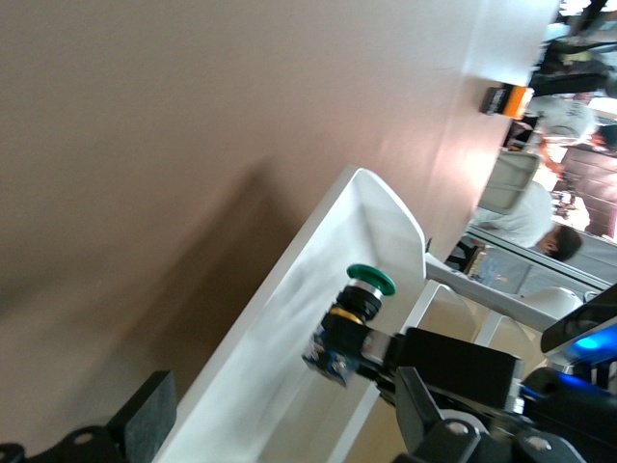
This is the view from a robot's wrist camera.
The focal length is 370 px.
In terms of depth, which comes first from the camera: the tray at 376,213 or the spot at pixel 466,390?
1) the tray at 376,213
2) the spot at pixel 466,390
2
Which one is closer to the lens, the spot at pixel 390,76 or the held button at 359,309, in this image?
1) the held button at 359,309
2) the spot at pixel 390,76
1
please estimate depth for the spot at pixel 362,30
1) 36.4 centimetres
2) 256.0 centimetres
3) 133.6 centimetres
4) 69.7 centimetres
1
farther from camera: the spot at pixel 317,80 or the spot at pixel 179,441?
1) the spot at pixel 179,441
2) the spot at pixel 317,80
2
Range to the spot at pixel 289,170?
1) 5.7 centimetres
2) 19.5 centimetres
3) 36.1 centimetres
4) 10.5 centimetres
3
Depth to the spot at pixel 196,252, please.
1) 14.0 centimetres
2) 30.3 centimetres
2
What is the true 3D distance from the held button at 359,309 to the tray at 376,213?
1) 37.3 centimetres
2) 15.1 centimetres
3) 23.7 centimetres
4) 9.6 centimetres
4
